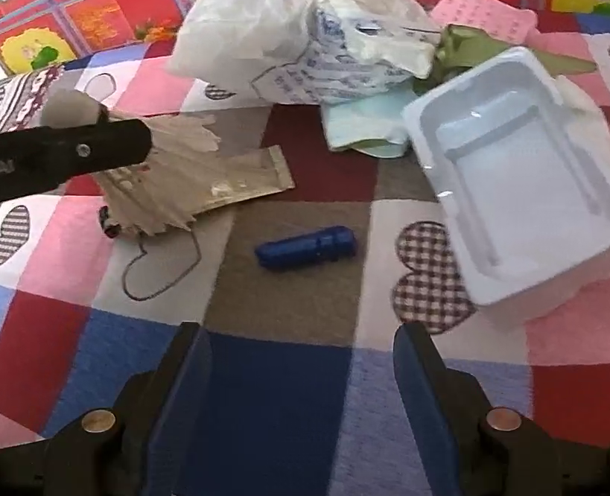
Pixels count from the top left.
[request] Distance from camera: which is greater, the surface at column 14, row 103 or the surface at column 374, row 43?
[reply] My answer is the surface at column 14, row 103.
[request] Looking at this photo, would you say the surface at column 375, row 331 is nearer to the camera than the surface at column 512, row 286?
[reply] No.
[request] Which is farther away in this picture, the surface at column 271, row 468 or the surface at column 216, row 53?
[reply] The surface at column 216, row 53 is the farther one.
[request] How far away from the viewer does the surface at column 493, row 210 sit (m)?
[reply] The surface at column 493, row 210 sits about 0.193 meters away.
